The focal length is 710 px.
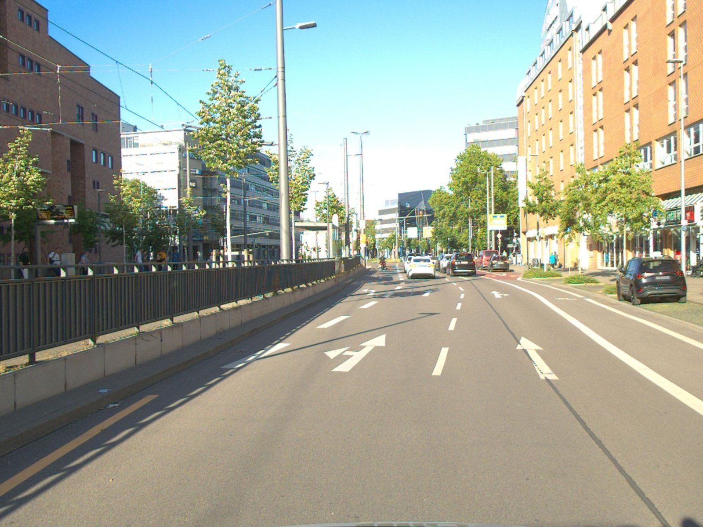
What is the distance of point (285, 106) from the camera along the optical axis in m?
23.7

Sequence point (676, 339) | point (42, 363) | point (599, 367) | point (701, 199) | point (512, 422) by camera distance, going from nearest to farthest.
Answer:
point (512, 422), point (42, 363), point (599, 367), point (676, 339), point (701, 199)

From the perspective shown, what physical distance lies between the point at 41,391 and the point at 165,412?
122 centimetres

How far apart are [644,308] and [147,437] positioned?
817 inches

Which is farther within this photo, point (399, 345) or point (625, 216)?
point (625, 216)

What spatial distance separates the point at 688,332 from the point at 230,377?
11224mm

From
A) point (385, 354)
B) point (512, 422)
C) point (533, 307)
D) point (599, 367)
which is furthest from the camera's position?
point (533, 307)

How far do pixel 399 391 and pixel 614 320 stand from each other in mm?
11743

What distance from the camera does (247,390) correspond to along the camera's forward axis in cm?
894

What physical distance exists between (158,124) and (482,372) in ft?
55.9

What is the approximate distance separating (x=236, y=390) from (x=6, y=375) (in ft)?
9.26

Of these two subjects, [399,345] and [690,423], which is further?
[399,345]

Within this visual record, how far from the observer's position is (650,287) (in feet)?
76.6

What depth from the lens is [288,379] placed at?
383 inches

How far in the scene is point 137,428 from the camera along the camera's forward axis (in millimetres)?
6912

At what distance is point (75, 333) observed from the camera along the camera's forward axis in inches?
326

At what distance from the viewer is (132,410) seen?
7630mm

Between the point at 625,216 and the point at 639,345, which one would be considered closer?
the point at 639,345

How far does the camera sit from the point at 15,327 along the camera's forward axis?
7.03m

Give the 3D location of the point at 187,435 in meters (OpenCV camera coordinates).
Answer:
(-1.52, 1.53, 6.65)

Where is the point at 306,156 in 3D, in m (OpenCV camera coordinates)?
(-1.88, -4.26, 29.52)

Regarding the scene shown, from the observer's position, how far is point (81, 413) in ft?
22.8

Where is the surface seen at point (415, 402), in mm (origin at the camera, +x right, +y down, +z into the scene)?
(749, 1530, 8216)
